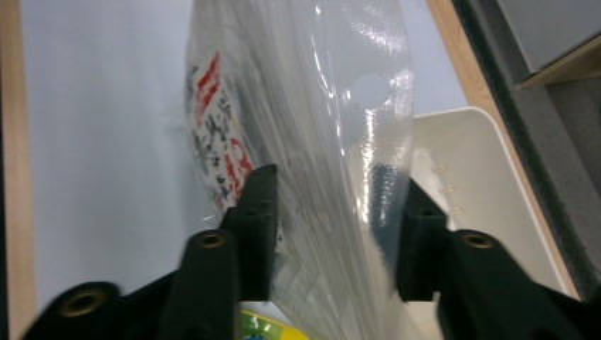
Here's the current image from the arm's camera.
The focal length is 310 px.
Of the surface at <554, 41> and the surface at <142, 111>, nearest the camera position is the surface at <142, 111>.
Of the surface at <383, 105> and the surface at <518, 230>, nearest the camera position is the surface at <383, 105>.
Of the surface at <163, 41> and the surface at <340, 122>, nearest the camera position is the surface at <340, 122>.
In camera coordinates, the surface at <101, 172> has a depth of 285 millimetres.
